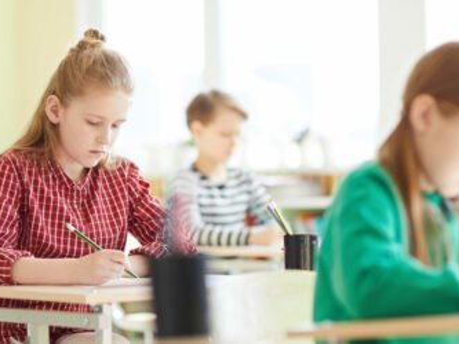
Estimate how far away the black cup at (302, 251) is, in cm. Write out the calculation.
Edge pixels: (300, 233), (300, 269)
Real span across the view ≈ 7.8 cm
Span in the image = 269 − 233 = 36 px
Focal length ≈ 1190 px
Depth = focal length × real span / span in the image = 1190 × 7.8 / 36 = 257.8 cm
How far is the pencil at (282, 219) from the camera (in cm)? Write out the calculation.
Edge pixels: (269, 200), (290, 235)
Real span across the view ≈ 9.4 cm
Span in the image = √((290 − 269)² + (235 − 200)²) = 41 px
Depth = focal length × real span / span in the image = 1190 × 9.4 / 41 = 272.8 cm
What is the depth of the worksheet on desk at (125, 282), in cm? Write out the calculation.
Edge pixels: (102, 284), (150, 281)
Real span across the view ≈ 9.8 cm
Span in the image = √((150 − 102)² + (284 − 281)²) = 48 px
Depth = focal length × real span / span in the image = 1190 × 9.8 / 48 = 243.0 cm
